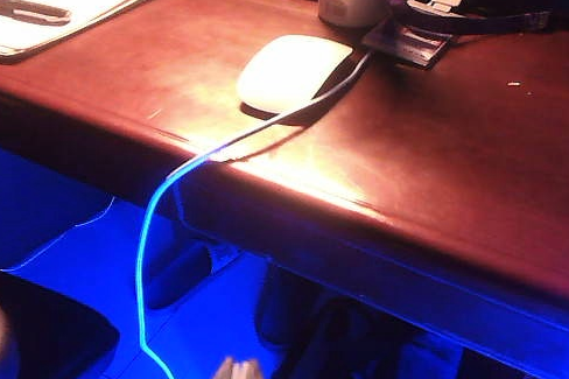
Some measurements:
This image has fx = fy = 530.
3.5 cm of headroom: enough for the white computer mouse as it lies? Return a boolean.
true
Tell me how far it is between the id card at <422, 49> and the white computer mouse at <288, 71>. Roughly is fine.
They're about 12 cm apart.
